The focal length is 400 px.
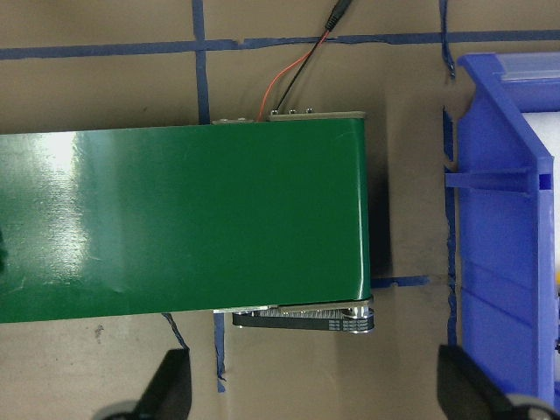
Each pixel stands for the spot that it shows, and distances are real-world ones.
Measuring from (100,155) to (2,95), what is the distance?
0.147m

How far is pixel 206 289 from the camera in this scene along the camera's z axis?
332 mm

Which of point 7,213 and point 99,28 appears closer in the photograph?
point 7,213

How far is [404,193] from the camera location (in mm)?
404

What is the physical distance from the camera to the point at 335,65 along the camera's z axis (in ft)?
1.284

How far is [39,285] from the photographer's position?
326mm

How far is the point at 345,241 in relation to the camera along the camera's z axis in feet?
1.104

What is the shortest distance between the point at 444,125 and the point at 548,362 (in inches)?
8.92

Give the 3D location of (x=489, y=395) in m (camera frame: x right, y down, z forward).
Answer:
(0.057, 0.052, 0.111)

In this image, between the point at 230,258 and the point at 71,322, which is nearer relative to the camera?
the point at 230,258

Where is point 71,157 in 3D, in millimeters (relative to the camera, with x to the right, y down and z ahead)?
(-169, -39, 319)

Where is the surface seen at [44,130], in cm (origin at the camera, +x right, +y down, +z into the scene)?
(-22.8, -7.3, 38.2)

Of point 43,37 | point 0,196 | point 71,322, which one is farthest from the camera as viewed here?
point 71,322

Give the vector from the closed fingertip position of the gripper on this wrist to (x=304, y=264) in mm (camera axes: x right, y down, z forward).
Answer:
(5, -13, 175)

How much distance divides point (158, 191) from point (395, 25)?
27.2 centimetres

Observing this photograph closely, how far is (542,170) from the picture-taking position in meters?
0.266

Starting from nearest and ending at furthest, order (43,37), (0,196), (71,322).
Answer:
(0,196) → (43,37) → (71,322)

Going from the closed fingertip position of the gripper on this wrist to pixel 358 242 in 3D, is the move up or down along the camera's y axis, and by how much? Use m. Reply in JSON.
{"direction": "up", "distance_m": 0.030}

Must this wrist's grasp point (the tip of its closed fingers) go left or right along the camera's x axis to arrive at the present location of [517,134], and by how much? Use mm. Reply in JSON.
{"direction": "right", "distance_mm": 153}

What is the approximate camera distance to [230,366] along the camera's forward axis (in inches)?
16.19

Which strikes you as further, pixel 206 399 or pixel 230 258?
pixel 206 399

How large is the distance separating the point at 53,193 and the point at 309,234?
0.207m

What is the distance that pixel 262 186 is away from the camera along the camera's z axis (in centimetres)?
33.0

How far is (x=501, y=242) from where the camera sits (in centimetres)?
32.9

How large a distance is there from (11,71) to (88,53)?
0.241 ft

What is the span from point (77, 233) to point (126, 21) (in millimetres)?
203

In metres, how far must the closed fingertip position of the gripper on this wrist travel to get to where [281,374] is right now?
0.279
